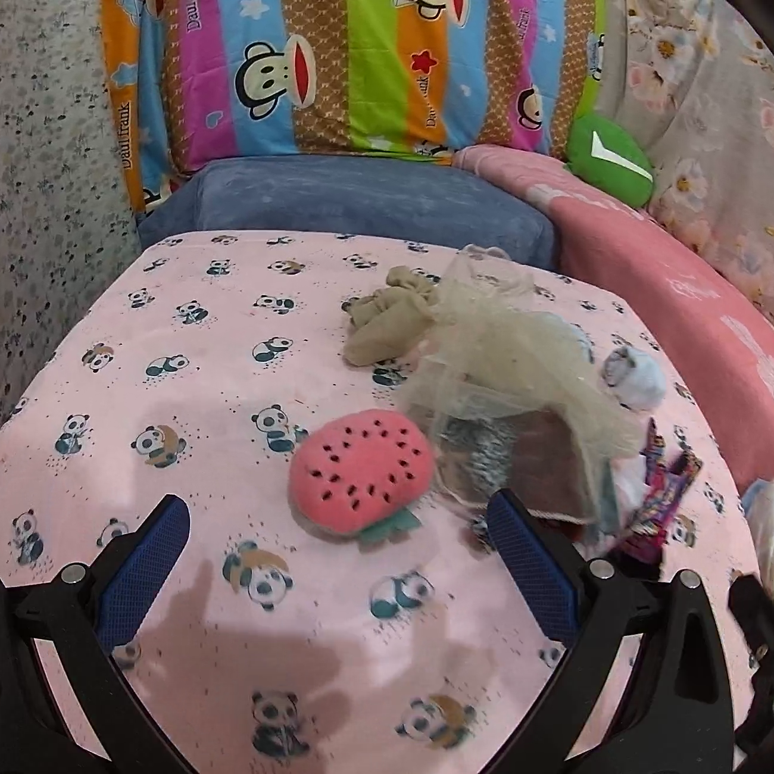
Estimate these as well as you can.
| width of the pink watermelon plush in scene | 70 millimetres |
| which farther the striped monkey-print pillow or the pink panda-print table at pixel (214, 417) | The striped monkey-print pillow |
| farther item, the beige sock vs the blue cushion | The blue cushion |
